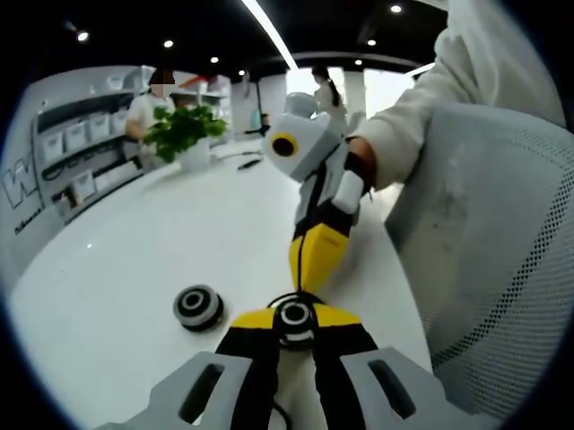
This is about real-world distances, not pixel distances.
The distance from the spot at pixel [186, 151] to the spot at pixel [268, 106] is 498.2cm.
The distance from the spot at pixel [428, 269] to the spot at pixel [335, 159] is 15.2cm.
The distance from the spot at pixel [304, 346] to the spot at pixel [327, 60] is 579.0cm.
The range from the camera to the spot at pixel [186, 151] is 63.8cm.
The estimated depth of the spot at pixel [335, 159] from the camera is 16.5cm.
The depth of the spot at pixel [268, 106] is 466.8cm.
